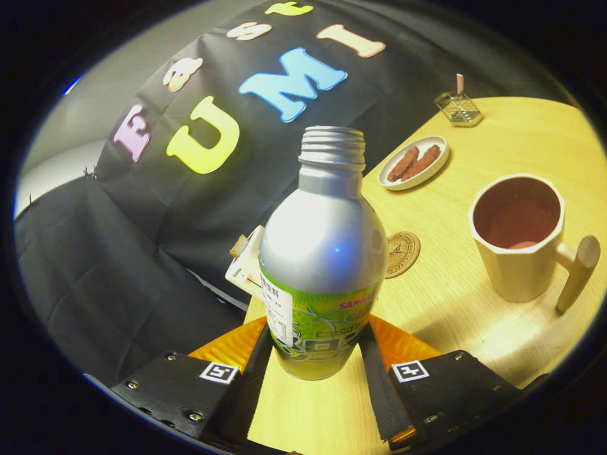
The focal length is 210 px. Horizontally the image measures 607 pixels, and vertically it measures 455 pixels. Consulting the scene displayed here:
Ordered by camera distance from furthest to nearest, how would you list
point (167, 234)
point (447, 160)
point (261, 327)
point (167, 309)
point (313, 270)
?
point (167, 234) → point (167, 309) → point (447, 160) → point (261, 327) → point (313, 270)

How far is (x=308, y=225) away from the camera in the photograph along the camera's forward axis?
0.078 meters

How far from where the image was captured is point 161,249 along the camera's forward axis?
0.838 meters

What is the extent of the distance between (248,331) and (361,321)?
73 mm

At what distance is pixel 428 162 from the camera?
16.28 inches

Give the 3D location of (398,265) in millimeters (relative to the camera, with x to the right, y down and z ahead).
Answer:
(151, 68, 300)

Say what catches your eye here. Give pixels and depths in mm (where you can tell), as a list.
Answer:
- uncapped bottle [320, 253]: 75 mm
- cup [516, 237]

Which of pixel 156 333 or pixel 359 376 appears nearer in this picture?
pixel 359 376

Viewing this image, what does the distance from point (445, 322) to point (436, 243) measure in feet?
0.481

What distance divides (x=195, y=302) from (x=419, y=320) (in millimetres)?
897

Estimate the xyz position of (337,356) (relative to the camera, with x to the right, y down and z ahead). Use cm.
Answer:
(2.1, 9.6, 10.9)

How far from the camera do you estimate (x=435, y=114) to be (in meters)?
0.615

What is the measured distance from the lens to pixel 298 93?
0.624 metres

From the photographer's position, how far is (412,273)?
26.6cm

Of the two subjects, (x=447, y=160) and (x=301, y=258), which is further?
(x=447, y=160)

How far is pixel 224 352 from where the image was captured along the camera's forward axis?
8.7 centimetres

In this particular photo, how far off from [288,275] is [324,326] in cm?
3.6

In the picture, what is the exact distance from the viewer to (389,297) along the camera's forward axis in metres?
0.268
